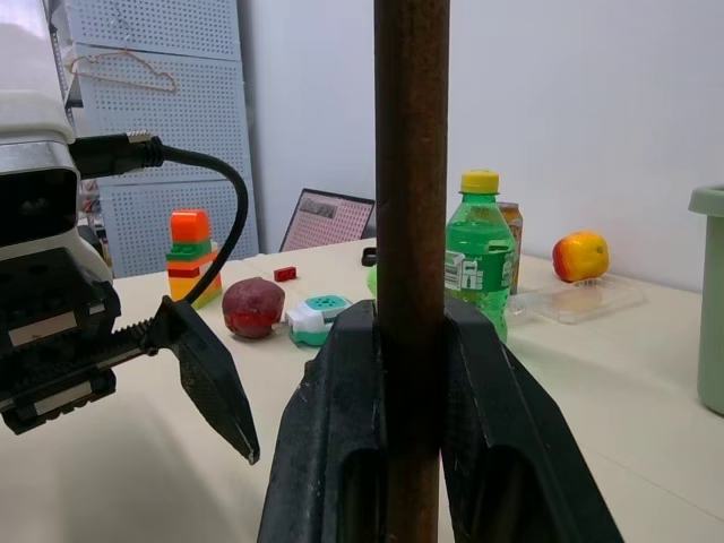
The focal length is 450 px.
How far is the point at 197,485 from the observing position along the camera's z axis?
10.47 inches

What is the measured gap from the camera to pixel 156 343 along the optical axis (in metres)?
0.204

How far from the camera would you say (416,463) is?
3.30 inches

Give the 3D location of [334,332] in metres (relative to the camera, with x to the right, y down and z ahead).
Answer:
(-0.003, 0.011, 0.078)

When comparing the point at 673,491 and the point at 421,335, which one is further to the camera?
the point at 673,491

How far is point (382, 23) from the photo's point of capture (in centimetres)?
7.0

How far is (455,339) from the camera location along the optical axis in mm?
75

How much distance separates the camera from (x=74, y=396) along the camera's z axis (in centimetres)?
19.0

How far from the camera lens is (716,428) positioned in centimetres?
32.7

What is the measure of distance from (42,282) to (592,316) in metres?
0.546

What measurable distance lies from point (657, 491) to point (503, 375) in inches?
11.08

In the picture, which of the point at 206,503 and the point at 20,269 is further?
the point at 206,503

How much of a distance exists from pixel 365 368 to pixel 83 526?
25.1 cm

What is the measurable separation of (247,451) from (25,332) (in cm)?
9.1

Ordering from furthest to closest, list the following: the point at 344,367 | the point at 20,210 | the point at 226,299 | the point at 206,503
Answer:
the point at 226,299 → the point at 206,503 → the point at 20,210 → the point at 344,367

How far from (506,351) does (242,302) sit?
17.20 inches

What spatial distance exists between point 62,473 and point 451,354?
0.301m

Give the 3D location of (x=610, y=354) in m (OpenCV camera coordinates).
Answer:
(0.257, 0.086, 0.444)

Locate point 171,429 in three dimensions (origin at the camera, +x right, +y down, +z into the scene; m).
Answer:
(-0.129, 0.116, 0.322)

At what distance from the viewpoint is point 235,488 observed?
0.867ft

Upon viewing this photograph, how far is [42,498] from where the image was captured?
10.12 inches

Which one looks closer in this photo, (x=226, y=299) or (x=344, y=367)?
(x=344, y=367)

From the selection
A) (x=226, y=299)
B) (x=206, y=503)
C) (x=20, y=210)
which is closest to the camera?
(x=20, y=210)
